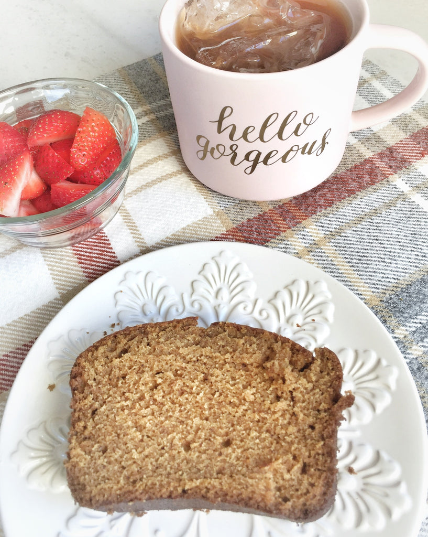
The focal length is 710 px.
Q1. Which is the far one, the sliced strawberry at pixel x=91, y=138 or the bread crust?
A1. sliced strawberry

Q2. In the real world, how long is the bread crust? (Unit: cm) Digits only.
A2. 10.2

